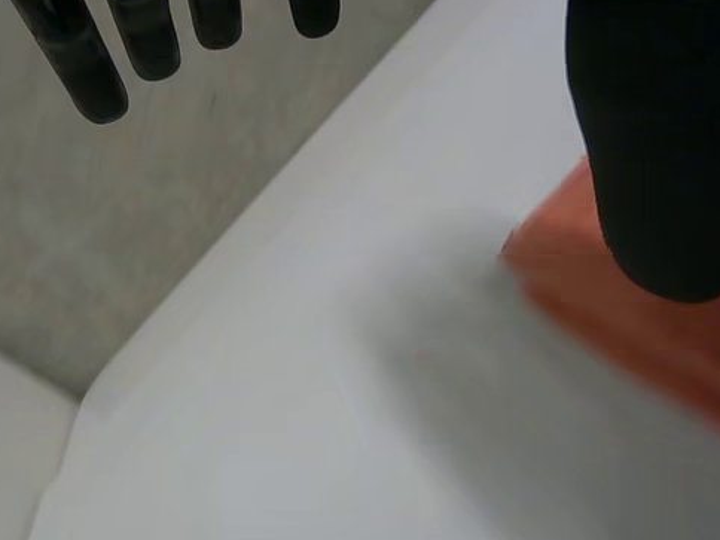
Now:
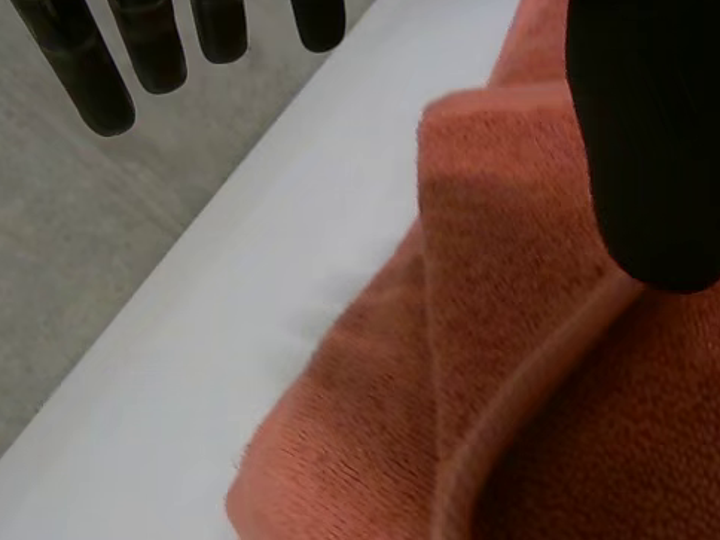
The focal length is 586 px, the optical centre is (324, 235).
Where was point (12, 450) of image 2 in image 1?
[246, 213]
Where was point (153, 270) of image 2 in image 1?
[373, 69]
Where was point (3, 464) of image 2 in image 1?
[240, 223]
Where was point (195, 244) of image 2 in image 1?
[422, 41]
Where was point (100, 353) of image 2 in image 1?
[325, 138]
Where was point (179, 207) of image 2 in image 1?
[402, 7]
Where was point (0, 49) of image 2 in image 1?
out of view
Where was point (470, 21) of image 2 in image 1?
out of view
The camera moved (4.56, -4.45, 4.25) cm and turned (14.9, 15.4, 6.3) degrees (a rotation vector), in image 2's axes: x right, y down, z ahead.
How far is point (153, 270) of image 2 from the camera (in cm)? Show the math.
Same point in image 1: (373, 69)
Lens distortion: small
Without the rotation = (373, 69) rotated by (-14.9, -15.4, -6.3) degrees = (205, 229)
Disparity in x = 205 - 153 = 52 px
Pixels from centre = 205 - 324 = -119 px
Depth = (focal length * move right - pixels from centre * move ahead) / disparity = (586 * 4.56 - (-119) * 4.25) / 52 = (2672.16 - (-505.75)) / 52 = 3177.91 / 52 = 61.1 cm
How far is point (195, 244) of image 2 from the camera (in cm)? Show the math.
Same point in image 1: (422, 41)
Lens distortion: small
Without the rotation = (422, 41) rotated by (-14.9, -15.4, -6.3) degrees = (249, 201)
Disparity in x = 249 - 195 = 54 px
Pixels from centre = 249 - 324 = -75 px
Depth = (focal length * move right - pixels from centre * move ahead) / disparity = (586 * 4.56 - (-75) * 4.25) / 54 = (2672.16 - (-318.75)) / 54 = 2990.91 / 54 = 55.4 cm
